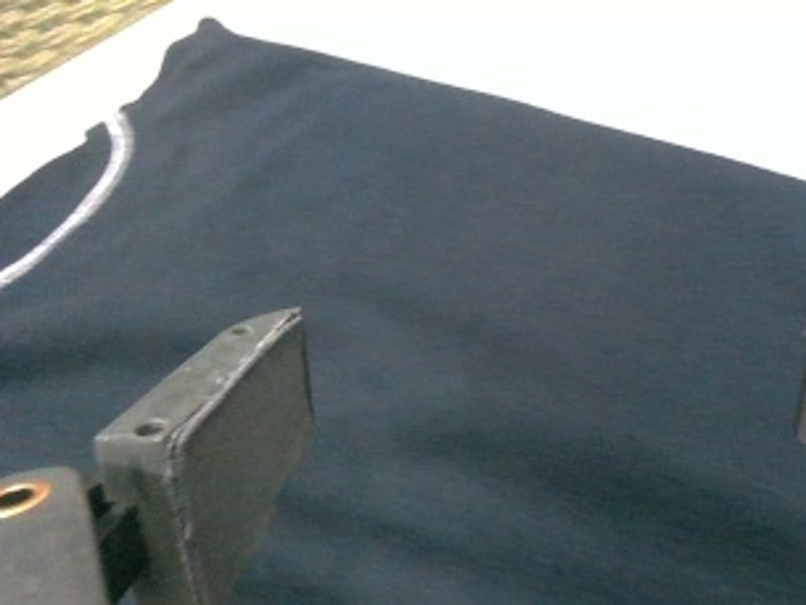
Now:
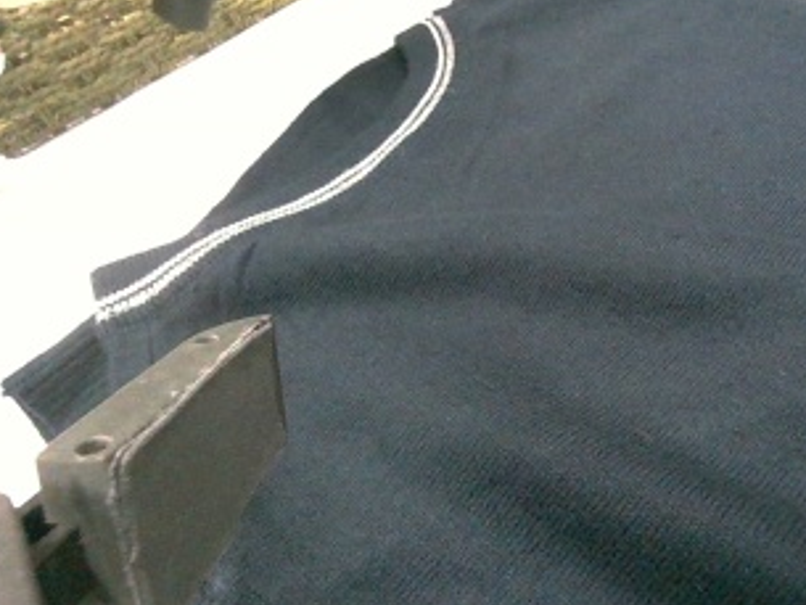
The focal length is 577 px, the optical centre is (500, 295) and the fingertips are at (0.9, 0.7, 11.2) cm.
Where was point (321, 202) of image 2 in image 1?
out of view
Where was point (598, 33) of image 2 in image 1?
[259, 117]
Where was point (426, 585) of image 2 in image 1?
out of view
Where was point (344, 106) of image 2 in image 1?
[27, 204]
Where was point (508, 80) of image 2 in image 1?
[173, 168]
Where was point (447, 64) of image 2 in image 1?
[124, 157]
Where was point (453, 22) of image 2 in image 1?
[135, 116]
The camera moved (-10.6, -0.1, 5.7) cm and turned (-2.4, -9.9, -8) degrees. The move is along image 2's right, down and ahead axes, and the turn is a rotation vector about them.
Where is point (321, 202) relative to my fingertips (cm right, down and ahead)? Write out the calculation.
Same point in image 1: out of view, so can't triangulate
Estimated depth ≈ 21.7 cm
Right of the camera = (x - centre x) × depth / focal length = (321 - 500) × 21.7 / 577 = -6.7 cm
Down from the camera = (y - centre y) × depth / focal length = (202 - 295) × 21.7 / 577 = -3.5 cm
From the fingertips = (right, down, depth) - fingertips = (-6.7, -3.5, 21.7) - (0.9, 0.7, 11.2) = (-7.6, -4.2, 10.5) cm
Between the fingers? no
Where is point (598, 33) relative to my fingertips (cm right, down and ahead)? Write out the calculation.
Same point in image 1: (259, 117)
Lens distortion: small
Without the rotation = (259, 117) rotated by (2.4, 9.9, 8) degrees = (394, 76)
Parallax in x = 394 - 598 = -204 px
Pixels from centre = 394 - 500 = -106 px
Depth = (focal length × move right - pixels from centre × move ahead) / parallax = (577 × (-10.6) - (-106) × 5.7) / (-204) = (-6116.2 - (-604.2)) / (-204) = -5512 / (-204) = 27.0 cm
Right of the camera = (x - centre x) × depth / focal length = (598 - 500) × 27.0 / 577 = 4.6 cm
Down from the camera = (y - centre y) × depth / focal length = (33 - 295) × 27.0 / 577 = -12.3 cm
From the fingertips = (right, down, depth) - fingertips = (4.6, -12.3, 27.0) - (0.9, 0.7, 11.2) = (3.7, -13.0, 15.8) cm
Between the fingers? no
